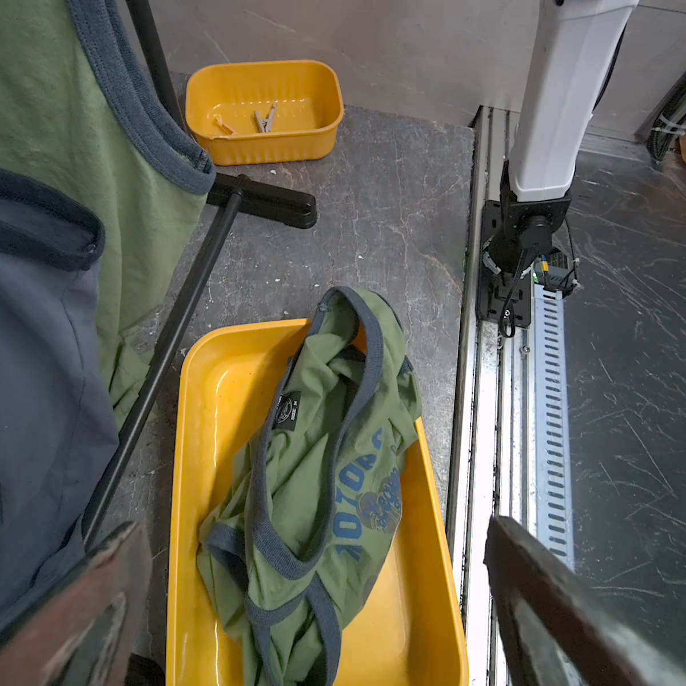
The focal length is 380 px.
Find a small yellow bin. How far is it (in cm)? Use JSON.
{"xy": [264, 149], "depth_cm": 60.3}
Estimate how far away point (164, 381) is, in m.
0.48
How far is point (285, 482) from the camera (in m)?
0.36
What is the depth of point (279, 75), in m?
0.66
